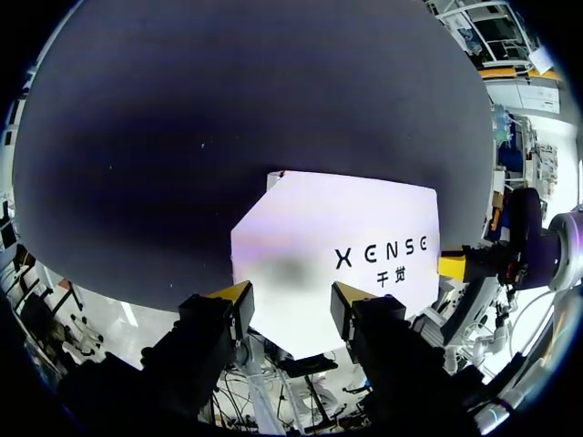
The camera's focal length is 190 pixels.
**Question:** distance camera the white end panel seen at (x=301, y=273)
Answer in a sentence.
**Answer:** I'd estimate 134 mm.

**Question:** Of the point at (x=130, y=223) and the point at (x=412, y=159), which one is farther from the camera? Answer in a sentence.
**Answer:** I think the point at (x=412, y=159).

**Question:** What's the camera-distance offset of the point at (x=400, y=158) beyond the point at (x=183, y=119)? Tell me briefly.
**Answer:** Something like 74 mm.

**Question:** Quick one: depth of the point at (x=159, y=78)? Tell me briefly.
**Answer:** Looks like 113 mm.

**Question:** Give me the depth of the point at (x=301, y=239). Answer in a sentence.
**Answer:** I'd estimate 135 mm.

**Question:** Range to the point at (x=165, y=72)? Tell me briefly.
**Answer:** 113 mm or so.

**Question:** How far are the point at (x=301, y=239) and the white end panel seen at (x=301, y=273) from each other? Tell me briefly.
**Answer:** Around 25 mm, point to point.

